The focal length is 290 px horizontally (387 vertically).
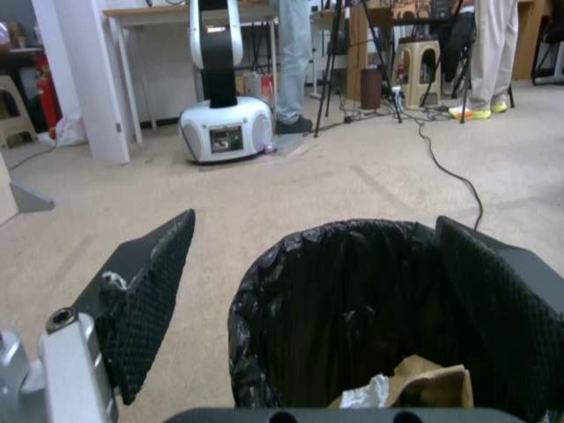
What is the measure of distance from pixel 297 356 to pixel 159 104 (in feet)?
7.888

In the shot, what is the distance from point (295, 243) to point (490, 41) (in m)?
2.051

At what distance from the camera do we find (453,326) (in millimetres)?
316

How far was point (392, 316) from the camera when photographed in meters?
0.346

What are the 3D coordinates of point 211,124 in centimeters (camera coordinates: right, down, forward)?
(-34.1, -32.8, 140.7)

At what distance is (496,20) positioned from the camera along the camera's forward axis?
170.6 centimetres

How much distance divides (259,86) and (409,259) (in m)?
2.256

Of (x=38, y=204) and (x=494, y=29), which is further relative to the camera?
(x=494, y=29)

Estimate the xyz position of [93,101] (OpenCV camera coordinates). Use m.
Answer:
(-1.058, -0.476, 1.613)

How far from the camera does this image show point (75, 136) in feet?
6.855

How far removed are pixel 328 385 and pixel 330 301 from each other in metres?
0.081

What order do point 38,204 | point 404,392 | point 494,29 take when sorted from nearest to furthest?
point 404,392, point 38,204, point 494,29

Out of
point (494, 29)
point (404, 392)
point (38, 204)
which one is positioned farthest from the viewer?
point (494, 29)

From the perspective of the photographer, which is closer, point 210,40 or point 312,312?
point 312,312

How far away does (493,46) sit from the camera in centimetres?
174.8

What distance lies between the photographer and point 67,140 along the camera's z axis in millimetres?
2103

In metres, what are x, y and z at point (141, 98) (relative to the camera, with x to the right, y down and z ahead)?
(-1.124, -0.697, 2.321)

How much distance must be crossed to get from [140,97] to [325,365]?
2444 millimetres

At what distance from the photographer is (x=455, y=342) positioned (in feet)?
1.035

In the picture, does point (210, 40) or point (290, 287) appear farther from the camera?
point (210, 40)

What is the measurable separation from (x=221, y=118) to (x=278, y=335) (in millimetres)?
1212

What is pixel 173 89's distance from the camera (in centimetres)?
236.1

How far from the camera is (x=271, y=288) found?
0.309 metres
